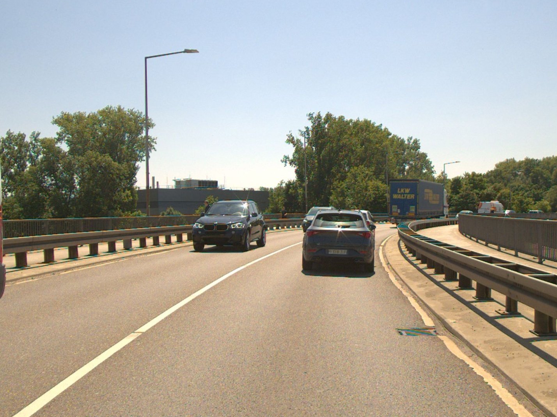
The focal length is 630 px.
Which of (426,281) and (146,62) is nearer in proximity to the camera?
(426,281)

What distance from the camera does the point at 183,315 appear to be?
28.5 feet

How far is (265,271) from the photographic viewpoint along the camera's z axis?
1520 centimetres

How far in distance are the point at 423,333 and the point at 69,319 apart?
4611 mm

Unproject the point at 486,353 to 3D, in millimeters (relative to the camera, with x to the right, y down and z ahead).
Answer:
(2085, 1383, 6283)

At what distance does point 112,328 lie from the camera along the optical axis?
7645 millimetres

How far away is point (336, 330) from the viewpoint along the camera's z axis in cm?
781

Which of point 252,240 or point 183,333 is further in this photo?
point 252,240

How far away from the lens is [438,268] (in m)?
13.4

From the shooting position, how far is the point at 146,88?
30.7 m

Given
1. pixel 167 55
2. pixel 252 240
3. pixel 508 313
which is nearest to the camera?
pixel 508 313

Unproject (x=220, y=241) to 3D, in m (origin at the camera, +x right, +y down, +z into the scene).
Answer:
(-2.04, 1.11, 22.37)

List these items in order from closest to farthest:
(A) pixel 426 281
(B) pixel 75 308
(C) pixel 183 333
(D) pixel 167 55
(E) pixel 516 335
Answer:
(E) pixel 516 335, (C) pixel 183 333, (B) pixel 75 308, (A) pixel 426 281, (D) pixel 167 55

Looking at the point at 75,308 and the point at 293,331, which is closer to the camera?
the point at 293,331

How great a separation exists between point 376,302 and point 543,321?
3849mm

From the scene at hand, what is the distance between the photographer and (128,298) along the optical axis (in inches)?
408

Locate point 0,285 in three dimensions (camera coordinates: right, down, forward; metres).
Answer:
(-2.90, 0.77, 6.67)

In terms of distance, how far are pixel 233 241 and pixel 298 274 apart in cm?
804

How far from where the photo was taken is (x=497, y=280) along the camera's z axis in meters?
7.82

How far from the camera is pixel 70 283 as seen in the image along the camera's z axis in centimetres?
1255

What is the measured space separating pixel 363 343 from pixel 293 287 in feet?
16.2

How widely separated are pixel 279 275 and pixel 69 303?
5597 millimetres

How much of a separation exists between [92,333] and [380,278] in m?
7.83
